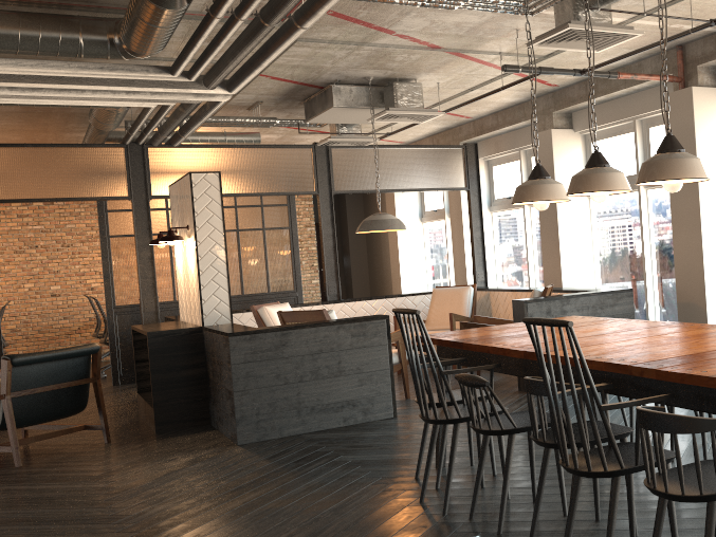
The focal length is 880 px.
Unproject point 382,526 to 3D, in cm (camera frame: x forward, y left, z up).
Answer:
(445, -13, -125)

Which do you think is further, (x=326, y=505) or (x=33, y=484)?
(x=33, y=484)

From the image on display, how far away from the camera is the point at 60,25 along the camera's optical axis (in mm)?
6602

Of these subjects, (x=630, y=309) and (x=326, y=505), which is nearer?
(x=326, y=505)

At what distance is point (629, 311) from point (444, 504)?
420 centimetres

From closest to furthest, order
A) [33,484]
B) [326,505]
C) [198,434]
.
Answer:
[326,505], [33,484], [198,434]

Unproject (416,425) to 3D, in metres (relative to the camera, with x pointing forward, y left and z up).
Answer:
(6.94, -0.44, -1.19)

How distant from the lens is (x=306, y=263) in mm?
16464

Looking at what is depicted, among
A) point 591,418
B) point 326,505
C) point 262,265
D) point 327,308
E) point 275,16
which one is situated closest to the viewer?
point 591,418

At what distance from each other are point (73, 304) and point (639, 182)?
1274 centimetres

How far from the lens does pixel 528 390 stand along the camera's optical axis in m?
3.75

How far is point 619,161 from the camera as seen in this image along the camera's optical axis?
9828mm

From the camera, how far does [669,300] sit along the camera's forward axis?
903 centimetres

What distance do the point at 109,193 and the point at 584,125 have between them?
17.1 ft

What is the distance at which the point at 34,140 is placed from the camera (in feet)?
43.5

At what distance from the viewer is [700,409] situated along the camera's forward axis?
3.04 meters

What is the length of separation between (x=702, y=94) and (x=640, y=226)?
2.05m

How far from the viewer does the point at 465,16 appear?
6.89 meters

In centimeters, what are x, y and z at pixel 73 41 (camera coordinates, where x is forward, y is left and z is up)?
(663, 173, 147)

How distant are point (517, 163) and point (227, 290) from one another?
17.7 feet

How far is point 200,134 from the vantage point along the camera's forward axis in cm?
1192

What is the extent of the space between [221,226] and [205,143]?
13.1 ft
